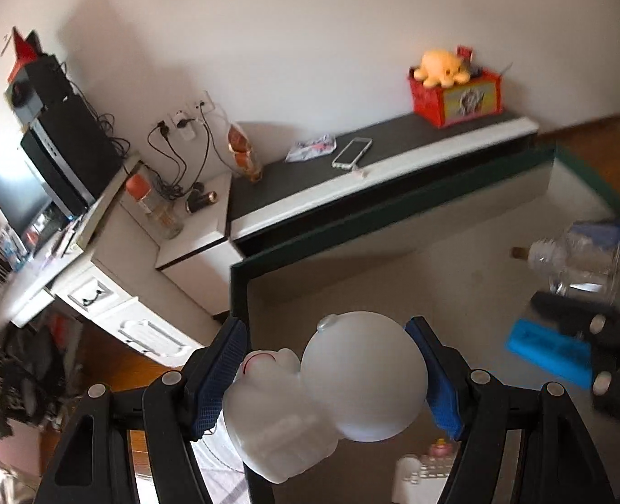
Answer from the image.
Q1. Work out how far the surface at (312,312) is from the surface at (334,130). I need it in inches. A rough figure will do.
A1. 39 in.

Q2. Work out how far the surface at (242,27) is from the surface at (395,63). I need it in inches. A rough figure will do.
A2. 23 in.

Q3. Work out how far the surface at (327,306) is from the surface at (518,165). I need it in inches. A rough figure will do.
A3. 7 in.

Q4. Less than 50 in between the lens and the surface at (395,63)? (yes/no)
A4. Yes.

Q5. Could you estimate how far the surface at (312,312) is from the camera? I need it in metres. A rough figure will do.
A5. 0.20 m.

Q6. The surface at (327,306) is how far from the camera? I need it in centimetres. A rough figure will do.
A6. 20 cm.

